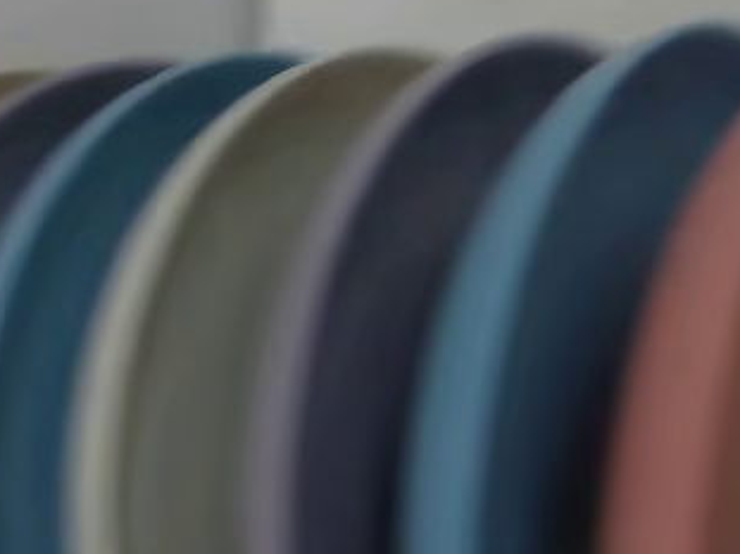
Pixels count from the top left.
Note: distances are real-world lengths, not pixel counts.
From point <103, 17> to point <60, 3> it is 0.7 inches.
Between point <600, 10> and point <110, 22>, the distance is 6.4 inches.
The z-distance from the camera to point <103, 17> is 19.4 inches.
In this image, the depth of point <110, 22> is roughly 19.5 inches.
Looking through the camera, point <60, 3> is about 18.9 inches away.
Relative to the camera, point <600, 10> sits at a depth of 17.6 inches.
